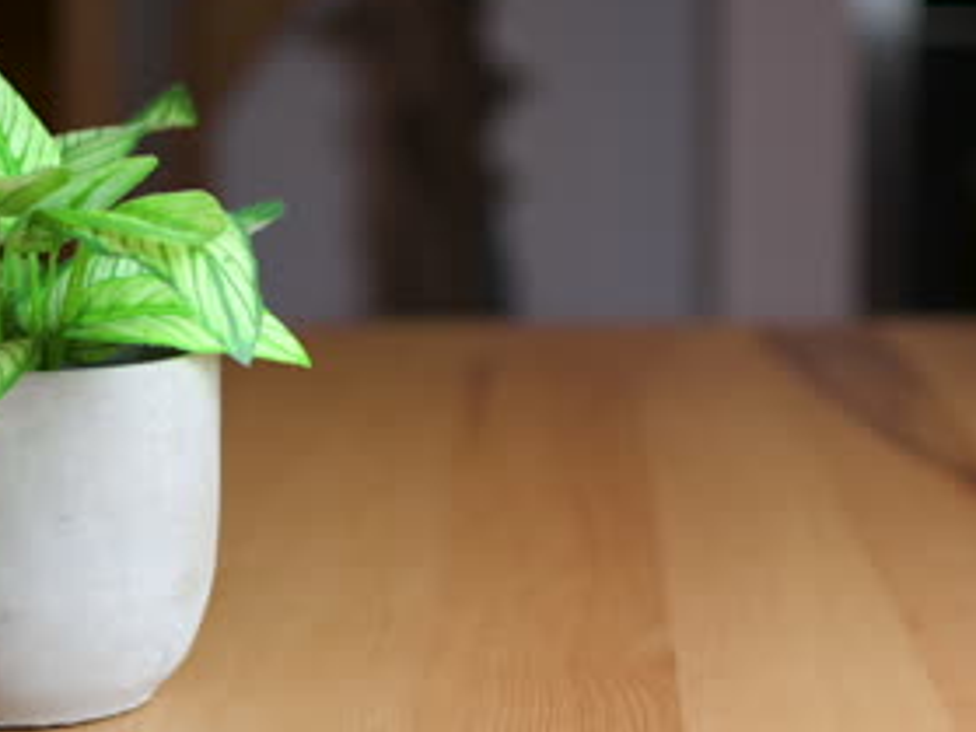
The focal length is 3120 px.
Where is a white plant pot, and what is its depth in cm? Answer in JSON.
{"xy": [36, 544], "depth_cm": 104.7}
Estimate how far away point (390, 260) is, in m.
3.607
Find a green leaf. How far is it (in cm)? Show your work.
Position in the image: (194, 334)
Endpoints: (71, 327), (306, 351)
Span in pixels = √((306 − 71)² + (351 − 327)²) = 236 px
Physical span ≈ 7.9 cm
Depth = focal length × physical span ÷ span in pixels = 3120 × 7.9 ÷ 236 = 104.4 cm
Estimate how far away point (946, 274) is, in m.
3.803
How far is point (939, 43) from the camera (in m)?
3.696
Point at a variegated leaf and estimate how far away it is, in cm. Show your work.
Position in the image: (152, 218)
Endpoints: (50, 218), (229, 218)
Span in pixels = 229 − 50 = 179 px
Physical span ≈ 5.9 cm
Depth = focal length × physical span ÷ span in pixels = 3120 × 5.9 ÷ 179 = 102.8 cm
